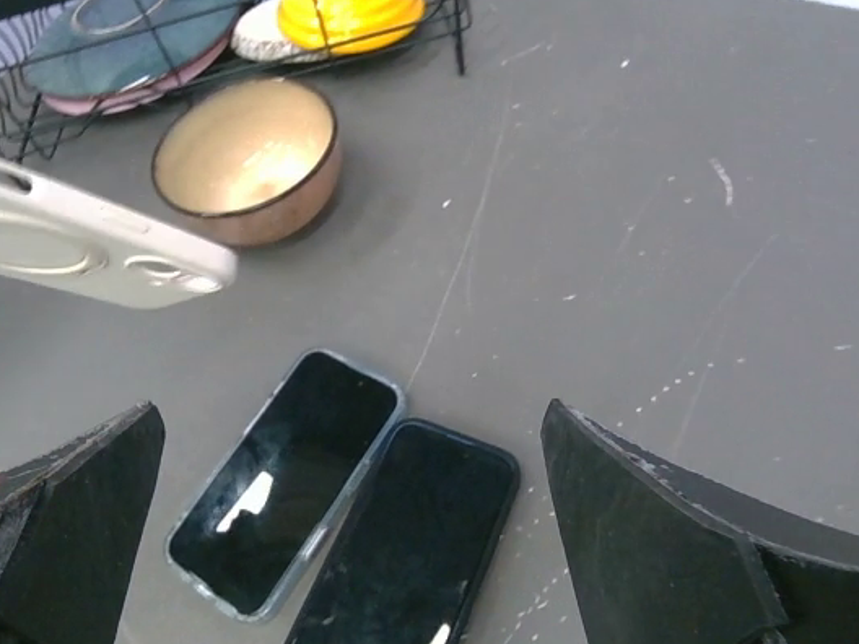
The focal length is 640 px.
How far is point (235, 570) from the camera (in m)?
0.33
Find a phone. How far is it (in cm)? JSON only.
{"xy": [386, 612], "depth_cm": 30.6}
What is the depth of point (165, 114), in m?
0.56
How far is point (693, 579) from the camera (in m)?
0.08
